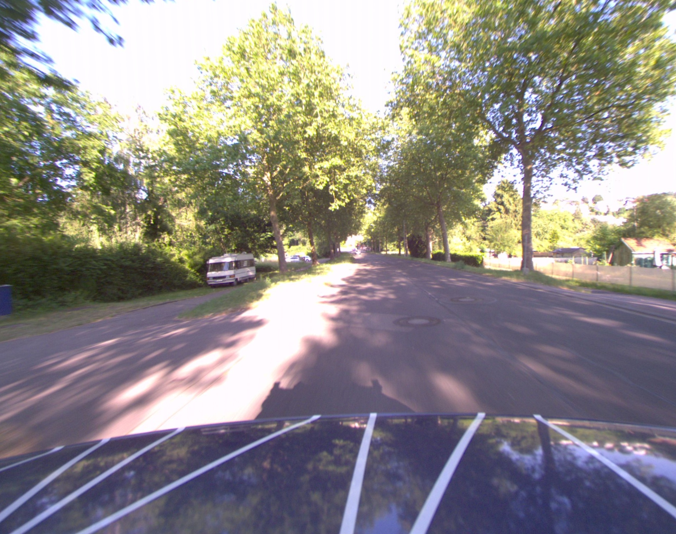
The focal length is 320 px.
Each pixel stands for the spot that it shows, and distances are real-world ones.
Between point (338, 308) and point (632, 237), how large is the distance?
1303 inches

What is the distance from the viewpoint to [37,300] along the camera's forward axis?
1584 cm

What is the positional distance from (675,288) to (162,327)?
856 inches

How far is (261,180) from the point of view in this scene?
23.7 m

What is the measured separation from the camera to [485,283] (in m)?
13.0

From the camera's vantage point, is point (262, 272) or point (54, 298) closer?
point (54, 298)

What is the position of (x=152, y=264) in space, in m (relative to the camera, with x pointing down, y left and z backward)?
(-0.22, 12.36, -23.32)

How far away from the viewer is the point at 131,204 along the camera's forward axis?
2240 centimetres

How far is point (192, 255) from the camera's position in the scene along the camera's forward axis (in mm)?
29796

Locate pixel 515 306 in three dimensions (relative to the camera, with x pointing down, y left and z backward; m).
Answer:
(1.03, -4.67, -7.85)

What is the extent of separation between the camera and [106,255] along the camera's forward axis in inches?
780

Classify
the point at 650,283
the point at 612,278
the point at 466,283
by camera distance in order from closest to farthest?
1. the point at 466,283
2. the point at 650,283
3. the point at 612,278

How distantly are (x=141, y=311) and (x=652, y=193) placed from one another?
42.0 m

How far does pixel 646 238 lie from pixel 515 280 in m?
26.0

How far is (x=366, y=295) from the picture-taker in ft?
38.2

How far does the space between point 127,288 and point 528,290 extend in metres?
22.5

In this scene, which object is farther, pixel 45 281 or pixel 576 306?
pixel 45 281

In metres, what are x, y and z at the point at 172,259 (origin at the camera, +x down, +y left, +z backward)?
(-0.67, 12.35, -26.08)

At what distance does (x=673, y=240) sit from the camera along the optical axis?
26916mm

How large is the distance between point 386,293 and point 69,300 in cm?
1512

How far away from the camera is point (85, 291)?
17.9 meters

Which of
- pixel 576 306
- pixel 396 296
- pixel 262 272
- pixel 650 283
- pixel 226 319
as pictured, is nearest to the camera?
pixel 576 306

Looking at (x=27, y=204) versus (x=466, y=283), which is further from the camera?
(x=27, y=204)
